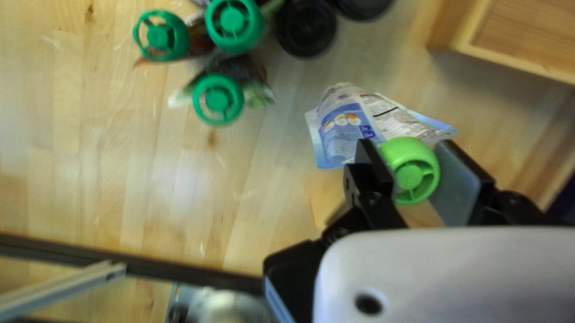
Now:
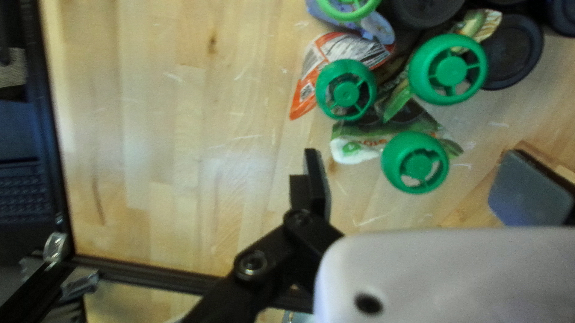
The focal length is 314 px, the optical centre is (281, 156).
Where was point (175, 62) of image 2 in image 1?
[52, 26]
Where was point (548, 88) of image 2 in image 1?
[384, 81]
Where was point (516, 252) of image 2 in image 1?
on the gripper
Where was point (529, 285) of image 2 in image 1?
on the gripper
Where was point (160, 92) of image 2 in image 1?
[37, 55]
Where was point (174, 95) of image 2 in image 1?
[52, 59]
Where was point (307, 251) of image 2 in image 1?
on the gripper
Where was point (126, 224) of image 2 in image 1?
[1, 192]
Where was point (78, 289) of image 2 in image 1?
out of view
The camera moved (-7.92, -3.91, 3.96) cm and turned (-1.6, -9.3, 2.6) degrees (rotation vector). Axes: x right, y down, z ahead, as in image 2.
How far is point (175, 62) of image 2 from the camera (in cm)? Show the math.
Same point in image 1: (52, 26)
Lens distortion: small
Without the rotation = (52, 26) rotated by (1.6, 9.3, -2.6) degrees = (115, 37)
Shift in x = 115 - 175 = -60 px
Pixels from centre = 115 - 281 = -166 px
Depth = (focal length * move right - pixels from centre * move ahead) / shift = (314 * (-7.92) - (-166) * 3.96) / (-60) = (-2486.88 - (-657.36)) / (-60) = -1829.52 / (-60) = 30.5 cm
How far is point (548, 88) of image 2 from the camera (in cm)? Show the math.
Same point in image 1: (384, 81)
Lens distortion: small
Without the rotation = (384, 81) rotated by (1.6, 9.3, -2.6) degrees = (441, 60)
Shift in x = 441 - 548 = -107 px
Pixels from centre = 441 - 281 = 160 px
Depth = (focal length * move right - pixels from centre * move ahead) / shift = (314 * (-7.92) - 160 * 3.96) / (-107) = (-2486.88 - 633.6) / (-107) = -3120.48 / (-107) = 29.2 cm
